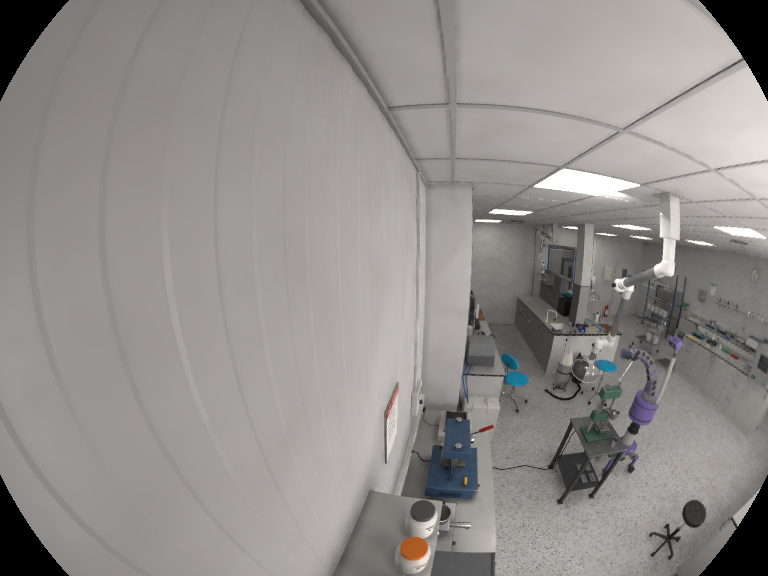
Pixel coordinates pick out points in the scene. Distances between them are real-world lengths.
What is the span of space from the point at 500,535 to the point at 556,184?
3016mm

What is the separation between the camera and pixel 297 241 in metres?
0.332

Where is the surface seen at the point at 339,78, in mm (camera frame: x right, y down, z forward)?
(-88, -415, 386)

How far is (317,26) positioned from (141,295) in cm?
48.7

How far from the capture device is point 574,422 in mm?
1877

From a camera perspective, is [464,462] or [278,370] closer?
[278,370]

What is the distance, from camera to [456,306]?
208.5 centimetres

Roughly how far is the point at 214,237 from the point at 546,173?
1.691 m

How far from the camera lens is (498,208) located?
10.792 feet

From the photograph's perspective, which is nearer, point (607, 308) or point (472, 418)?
point (472, 418)

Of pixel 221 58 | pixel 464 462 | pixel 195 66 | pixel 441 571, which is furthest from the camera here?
pixel 464 462

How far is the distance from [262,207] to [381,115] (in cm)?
62.9

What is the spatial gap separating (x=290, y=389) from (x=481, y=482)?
1.814m

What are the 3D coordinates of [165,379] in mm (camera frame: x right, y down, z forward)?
(-172, 72, 142)

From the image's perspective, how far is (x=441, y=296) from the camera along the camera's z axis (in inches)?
82.71

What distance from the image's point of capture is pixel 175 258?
6.07 inches

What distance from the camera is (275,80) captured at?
0.225 meters

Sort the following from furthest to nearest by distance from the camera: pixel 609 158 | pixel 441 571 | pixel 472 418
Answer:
pixel 472 418 → pixel 609 158 → pixel 441 571

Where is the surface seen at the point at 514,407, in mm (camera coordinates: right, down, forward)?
(2040, 1868, 3369)

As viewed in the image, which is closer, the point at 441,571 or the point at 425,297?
the point at 441,571

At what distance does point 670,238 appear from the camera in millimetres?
910

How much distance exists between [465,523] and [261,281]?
61.28 inches

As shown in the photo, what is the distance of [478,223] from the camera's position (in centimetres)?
665.5
